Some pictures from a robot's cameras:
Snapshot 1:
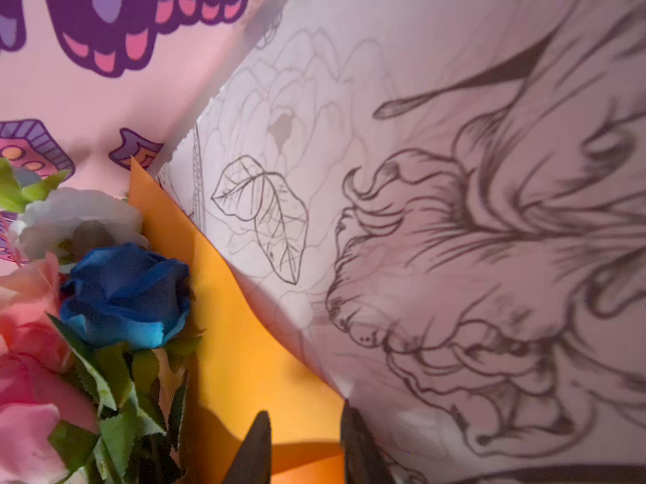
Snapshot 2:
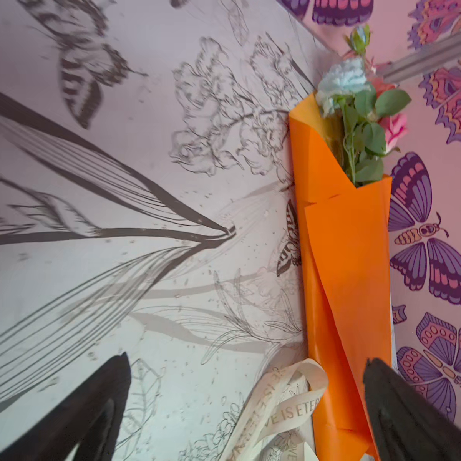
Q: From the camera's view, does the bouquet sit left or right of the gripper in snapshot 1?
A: left
